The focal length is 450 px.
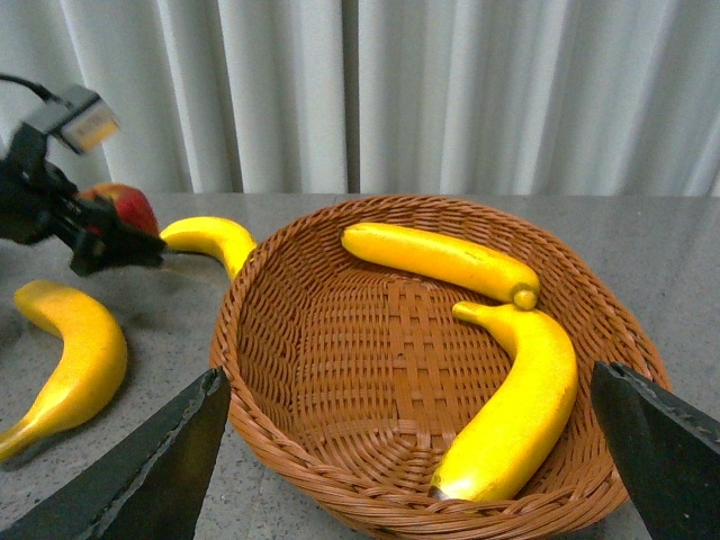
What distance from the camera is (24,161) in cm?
30.0

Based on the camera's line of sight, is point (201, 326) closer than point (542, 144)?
Yes

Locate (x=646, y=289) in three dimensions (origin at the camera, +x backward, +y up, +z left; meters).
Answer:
(-0.427, -0.014, -0.274)

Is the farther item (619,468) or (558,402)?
(558,402)

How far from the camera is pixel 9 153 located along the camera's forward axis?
0.985ft

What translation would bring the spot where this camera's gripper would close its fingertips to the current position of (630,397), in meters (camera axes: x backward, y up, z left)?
(0.012, -0.002, -0.046)

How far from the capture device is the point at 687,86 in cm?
59.2

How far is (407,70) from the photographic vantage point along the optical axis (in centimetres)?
58.8

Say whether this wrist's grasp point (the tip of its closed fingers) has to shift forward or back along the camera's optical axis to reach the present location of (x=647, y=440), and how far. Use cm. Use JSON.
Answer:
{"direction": "back", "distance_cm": 1.7}

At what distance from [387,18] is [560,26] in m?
0.207

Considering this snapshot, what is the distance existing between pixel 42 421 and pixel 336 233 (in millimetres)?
260

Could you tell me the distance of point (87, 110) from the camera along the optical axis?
1.008ft

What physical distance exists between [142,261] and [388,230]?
215 millimetres

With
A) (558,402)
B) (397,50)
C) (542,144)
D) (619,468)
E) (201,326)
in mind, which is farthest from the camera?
(542,144)

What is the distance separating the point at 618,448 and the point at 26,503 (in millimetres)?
291

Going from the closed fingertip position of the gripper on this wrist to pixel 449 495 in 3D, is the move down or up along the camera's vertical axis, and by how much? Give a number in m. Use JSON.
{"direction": "down", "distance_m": 0.075}

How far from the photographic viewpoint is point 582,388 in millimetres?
274

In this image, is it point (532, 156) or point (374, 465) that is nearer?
point (374, 465)

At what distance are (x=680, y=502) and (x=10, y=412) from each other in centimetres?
36.6

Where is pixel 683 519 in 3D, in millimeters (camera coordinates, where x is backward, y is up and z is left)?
(-76, -42, -55)

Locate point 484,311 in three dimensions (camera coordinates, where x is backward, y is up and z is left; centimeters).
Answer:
(-34.1, -2.7, -9.4)

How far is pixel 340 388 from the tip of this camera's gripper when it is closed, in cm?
20.5

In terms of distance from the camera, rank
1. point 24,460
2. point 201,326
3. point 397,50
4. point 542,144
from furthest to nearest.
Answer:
point 542,144
point 397,50
point 201,326
point 24,460

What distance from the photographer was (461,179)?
2.127ft

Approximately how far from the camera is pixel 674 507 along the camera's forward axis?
3.06 inches

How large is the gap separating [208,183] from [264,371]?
445 millimetres

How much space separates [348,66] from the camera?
0.575 metres
